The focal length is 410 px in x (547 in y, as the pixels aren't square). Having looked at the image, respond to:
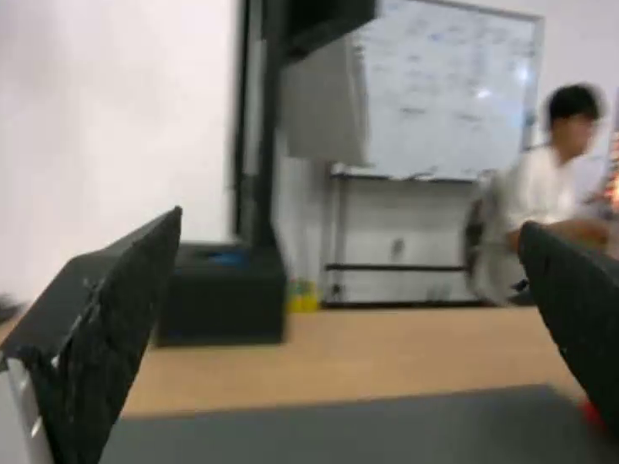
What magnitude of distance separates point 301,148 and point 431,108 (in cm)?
144.0

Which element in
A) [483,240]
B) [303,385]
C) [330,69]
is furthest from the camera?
[483,240]

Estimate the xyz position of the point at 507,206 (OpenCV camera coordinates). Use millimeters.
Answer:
(996, -98, 2054)

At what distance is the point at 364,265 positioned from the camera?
314.1 cm

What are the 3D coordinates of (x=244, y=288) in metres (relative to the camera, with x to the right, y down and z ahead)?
(-0.097, 0.062, 0.617)

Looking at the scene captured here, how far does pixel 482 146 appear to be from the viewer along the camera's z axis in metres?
3.19

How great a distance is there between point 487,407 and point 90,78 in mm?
680

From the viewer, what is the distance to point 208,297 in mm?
605

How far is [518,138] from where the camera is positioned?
3.28 meters

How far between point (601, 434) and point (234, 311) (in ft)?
1.65

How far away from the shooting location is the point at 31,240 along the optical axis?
64.7cm

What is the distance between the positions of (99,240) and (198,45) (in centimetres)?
28.9

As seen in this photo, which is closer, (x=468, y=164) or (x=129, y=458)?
(x=129, y=458)

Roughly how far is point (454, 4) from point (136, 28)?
113.32 inches

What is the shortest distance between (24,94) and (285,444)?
54.5cm

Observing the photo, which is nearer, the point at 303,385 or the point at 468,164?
the point at 303,385

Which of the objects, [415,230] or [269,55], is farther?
[415,230]

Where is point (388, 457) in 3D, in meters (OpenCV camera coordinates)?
(0.084, 0.182, 0.440)

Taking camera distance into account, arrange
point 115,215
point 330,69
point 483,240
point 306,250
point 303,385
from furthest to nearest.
point 306,250 → point 483,240 → point 330,69 → point 115,215 → point 303,385

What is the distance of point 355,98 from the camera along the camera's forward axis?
1701mm

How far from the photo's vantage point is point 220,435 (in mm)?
448

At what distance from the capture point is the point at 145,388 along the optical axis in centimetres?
51.0

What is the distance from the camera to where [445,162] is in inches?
122.46
